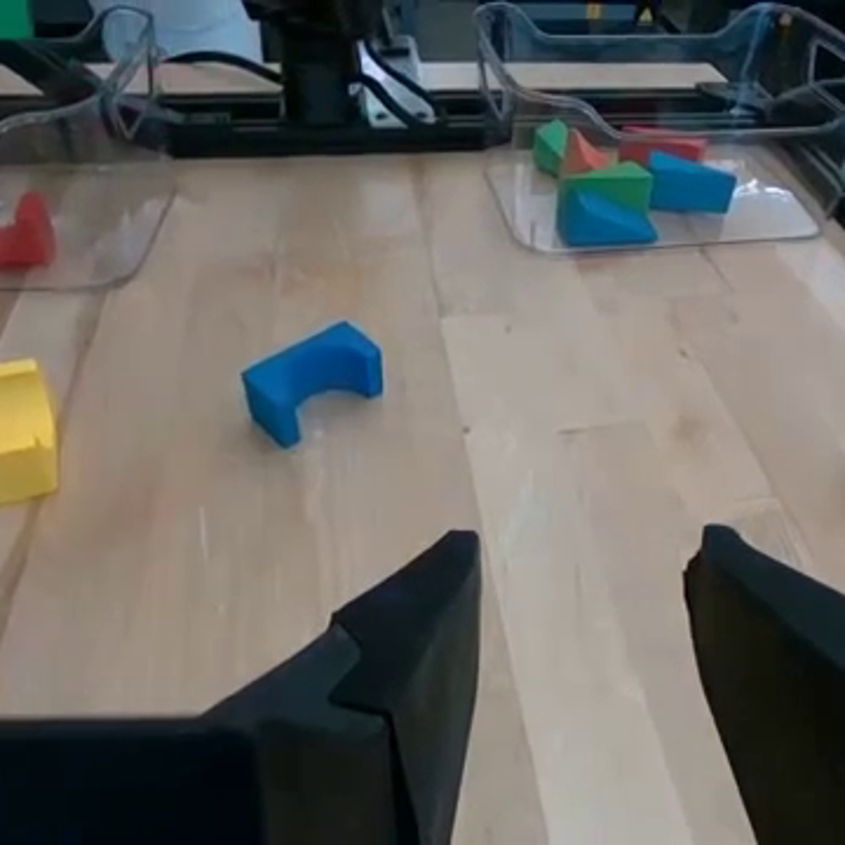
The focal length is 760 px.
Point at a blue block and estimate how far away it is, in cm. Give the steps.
Location: (334, 362)
Edges: (251, 415), (379, 351)
Size in pixels = √((379 − 251)² + (415 − 351)²) = 143 px
Physical size ≈ 6.7 cm
Depth = focal length × physical size ÷ size in pixels = 760 × 6.7 ÷ 143 = 35.6 cm
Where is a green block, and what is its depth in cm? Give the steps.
Location: (620, 184)
Edges: (563, 177), (652, 189)
Size in pixels = √((652 − 563)² + (189 − 177)²) = 90 px
Physical size ≈ 6.2 cm
Depth = focal length × physical size ÷ size in pixels = 760 × 6.2 ÷ 90 = 52.4 cm
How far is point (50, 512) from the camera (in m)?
0.324
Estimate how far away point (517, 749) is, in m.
0.266
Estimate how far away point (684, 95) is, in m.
0.644
